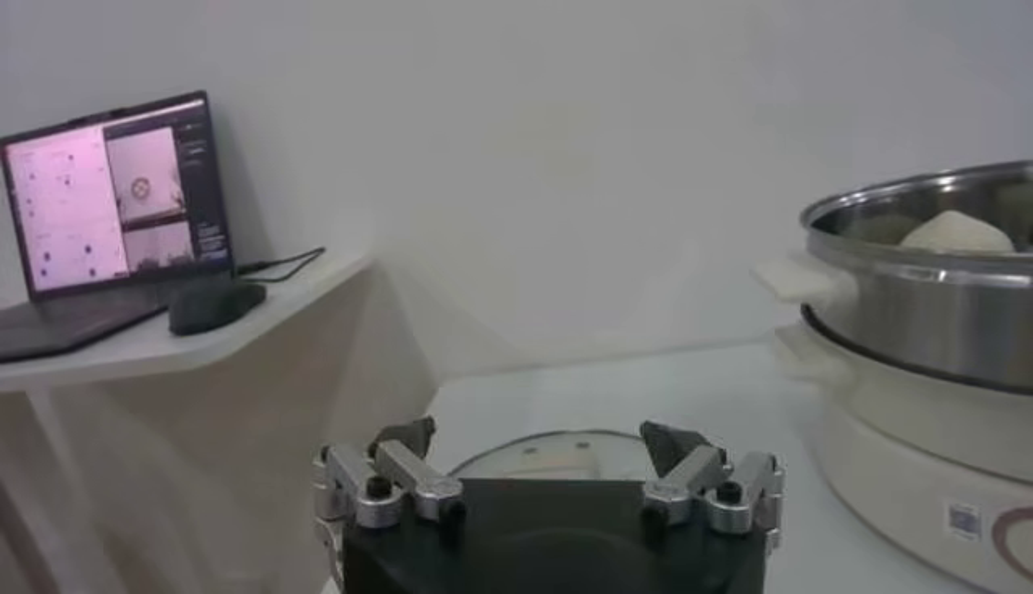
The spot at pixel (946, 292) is 204 millimeters above the table.
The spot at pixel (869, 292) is 194 millimeters above the table.
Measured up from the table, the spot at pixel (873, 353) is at 154 millimeters.
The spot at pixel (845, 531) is 0 millimeters above the table.
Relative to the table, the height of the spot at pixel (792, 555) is 0 millimeters.
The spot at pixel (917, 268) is 215 millimeters above the table.
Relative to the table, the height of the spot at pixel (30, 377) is 189 millimeters.
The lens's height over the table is 323 millimeters.
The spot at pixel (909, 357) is 159 millimeters above the table.
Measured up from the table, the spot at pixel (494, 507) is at 235 millimeters.
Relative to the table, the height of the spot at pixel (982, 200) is 202 millimeters.
